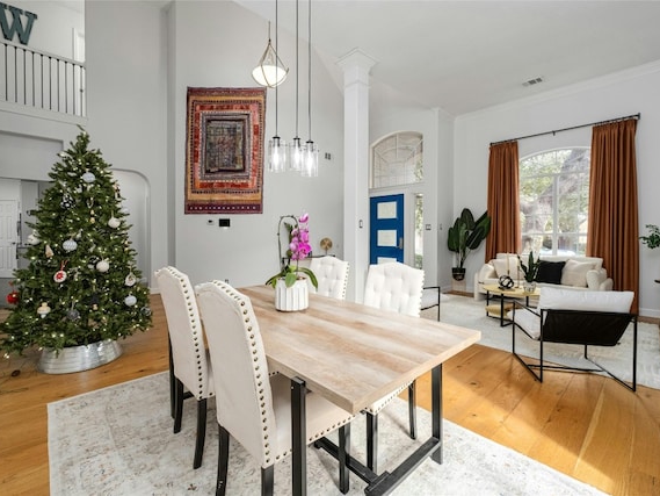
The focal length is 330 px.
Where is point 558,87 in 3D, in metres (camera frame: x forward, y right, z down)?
(4.96, 3.32, -2.34)

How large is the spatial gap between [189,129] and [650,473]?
20.2ft

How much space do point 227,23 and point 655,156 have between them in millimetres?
6647

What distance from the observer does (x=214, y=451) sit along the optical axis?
1707 mm

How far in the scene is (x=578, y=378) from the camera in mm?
2621

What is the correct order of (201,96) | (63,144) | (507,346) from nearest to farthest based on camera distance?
(507,346), (63,144), (201,96)

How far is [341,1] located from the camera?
9.86 ft

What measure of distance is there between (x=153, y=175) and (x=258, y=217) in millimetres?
1890

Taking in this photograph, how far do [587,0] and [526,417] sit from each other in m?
3.57

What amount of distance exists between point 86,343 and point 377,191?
5.56 m

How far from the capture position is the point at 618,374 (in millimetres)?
2669

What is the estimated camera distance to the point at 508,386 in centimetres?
247

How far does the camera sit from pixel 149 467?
1.56 metres

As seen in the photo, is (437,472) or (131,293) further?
(131,293)

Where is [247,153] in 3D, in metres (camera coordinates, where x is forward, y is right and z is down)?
(5.76, -1.46, -1.65)

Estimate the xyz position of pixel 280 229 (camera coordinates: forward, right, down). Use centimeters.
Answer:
(632, -97, -36)

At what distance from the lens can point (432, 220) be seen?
599cm

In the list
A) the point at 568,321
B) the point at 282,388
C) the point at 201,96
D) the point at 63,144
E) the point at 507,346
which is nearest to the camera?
the point at 282,388

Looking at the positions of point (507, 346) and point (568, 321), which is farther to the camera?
point (507, 346)

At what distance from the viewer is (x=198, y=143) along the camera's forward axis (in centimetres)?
546

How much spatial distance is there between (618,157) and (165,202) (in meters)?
6.82

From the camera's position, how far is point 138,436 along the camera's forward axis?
1.81 metres
